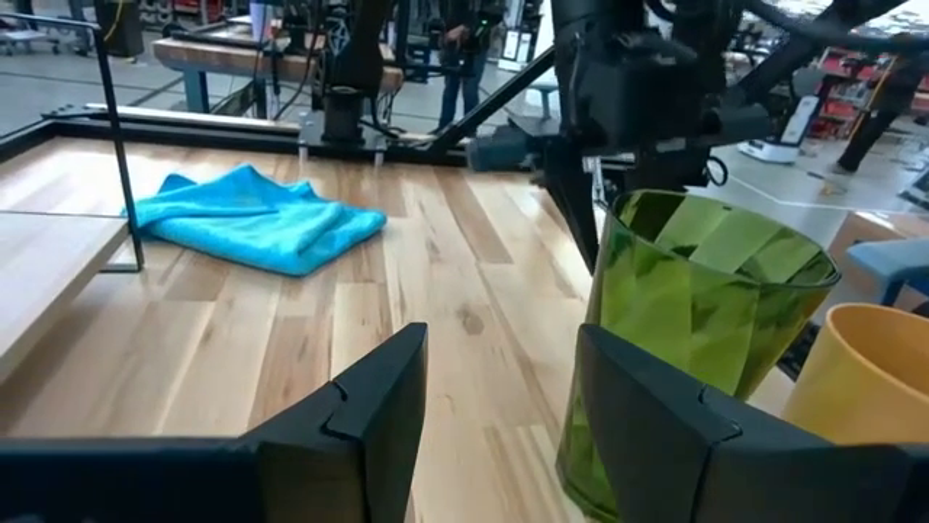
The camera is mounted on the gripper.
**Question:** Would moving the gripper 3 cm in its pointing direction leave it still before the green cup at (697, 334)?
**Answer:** yep

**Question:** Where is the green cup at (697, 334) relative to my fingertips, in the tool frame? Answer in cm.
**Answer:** right 7.9 cm, then down 3.2 cm, then forward 6.5 cm

